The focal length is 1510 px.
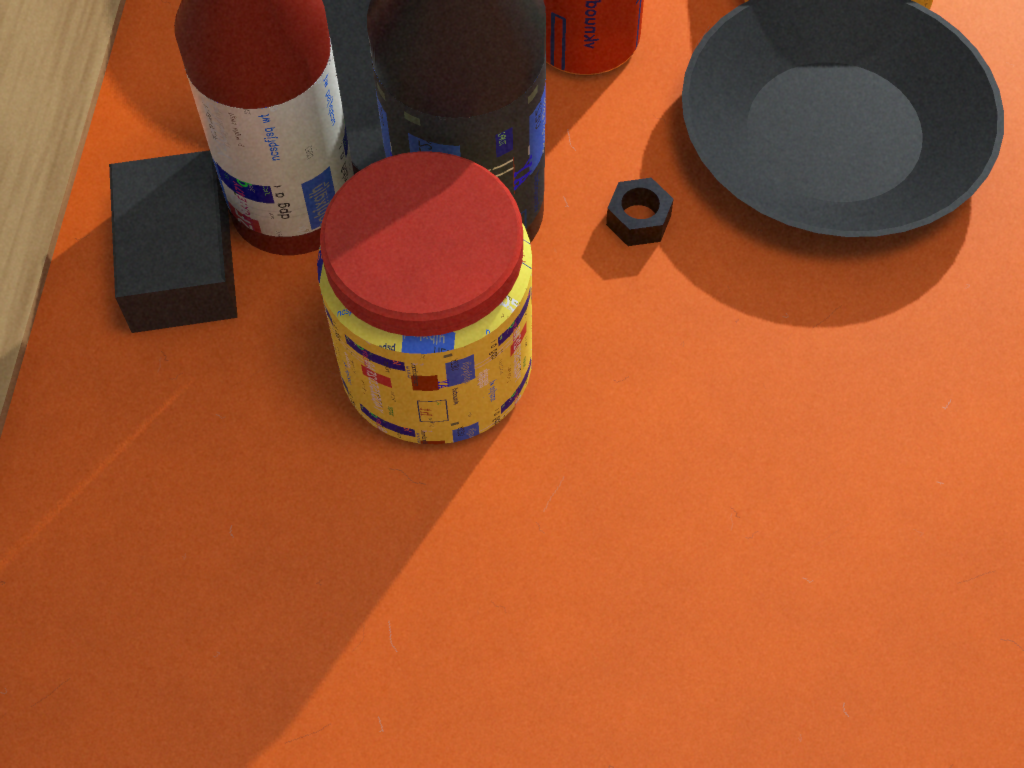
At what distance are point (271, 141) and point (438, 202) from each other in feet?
0.274

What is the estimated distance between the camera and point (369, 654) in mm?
583

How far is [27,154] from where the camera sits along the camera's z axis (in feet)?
2.264

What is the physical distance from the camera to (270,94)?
22.59 inches

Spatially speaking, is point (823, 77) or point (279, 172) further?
point (823, 77)

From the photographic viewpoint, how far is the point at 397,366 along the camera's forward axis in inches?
22.16

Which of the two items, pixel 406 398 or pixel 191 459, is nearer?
pixel 406 398

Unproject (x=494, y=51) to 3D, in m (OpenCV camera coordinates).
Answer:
(-0.006, -0.121, 0.551)

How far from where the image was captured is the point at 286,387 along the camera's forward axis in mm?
638

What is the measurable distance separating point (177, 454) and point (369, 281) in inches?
5.35

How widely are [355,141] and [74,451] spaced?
188 mm

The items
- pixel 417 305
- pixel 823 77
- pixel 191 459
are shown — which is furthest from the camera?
pixel 823 77

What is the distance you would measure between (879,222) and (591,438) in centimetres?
15.8

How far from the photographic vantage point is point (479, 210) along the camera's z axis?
0.557m

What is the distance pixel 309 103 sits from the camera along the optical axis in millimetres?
590

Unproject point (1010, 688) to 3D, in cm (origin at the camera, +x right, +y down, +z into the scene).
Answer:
(18.9, 11.6, 57.3)

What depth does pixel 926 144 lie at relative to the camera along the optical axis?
2.258 ft
